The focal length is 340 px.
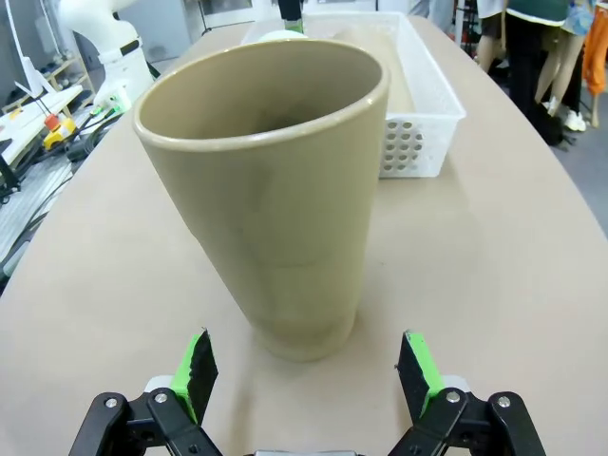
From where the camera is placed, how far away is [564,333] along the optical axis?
18.7 cm

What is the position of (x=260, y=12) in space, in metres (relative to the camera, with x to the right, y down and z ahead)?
(-0.510, -2.543, 3.279)

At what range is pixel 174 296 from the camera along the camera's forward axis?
0.243 meters

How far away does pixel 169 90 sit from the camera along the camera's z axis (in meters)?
0.119

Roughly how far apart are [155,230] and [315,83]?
21.6 centimetres

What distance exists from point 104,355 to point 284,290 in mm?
172

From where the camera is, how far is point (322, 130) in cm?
8.3

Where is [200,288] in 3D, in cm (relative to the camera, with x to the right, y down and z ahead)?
(-7.7, 3.6, 24.5)

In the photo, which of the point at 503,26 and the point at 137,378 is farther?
the point at 503,26

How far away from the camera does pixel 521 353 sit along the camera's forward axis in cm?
18.5

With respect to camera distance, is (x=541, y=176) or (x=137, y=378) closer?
(x=137, y=378)

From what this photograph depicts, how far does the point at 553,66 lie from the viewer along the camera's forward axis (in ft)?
4.962

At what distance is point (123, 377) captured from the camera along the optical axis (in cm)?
20.1

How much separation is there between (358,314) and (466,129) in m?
0.265

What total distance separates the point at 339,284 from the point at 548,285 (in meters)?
0.183

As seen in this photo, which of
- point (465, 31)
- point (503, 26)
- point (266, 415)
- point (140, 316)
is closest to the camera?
point (266, 415)

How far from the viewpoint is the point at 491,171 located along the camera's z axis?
30.2 centimetres

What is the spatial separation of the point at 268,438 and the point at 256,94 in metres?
0.178

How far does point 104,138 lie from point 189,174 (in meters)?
0.452

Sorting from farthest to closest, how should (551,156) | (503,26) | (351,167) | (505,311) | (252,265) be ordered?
(503,26)
(551,156)
(505,311)
(252,265)
(351,167)

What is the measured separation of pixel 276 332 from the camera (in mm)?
168

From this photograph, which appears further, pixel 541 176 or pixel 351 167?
pixel 541 176

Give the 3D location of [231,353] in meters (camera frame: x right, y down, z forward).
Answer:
(-0.048, 0.073, 0.209)
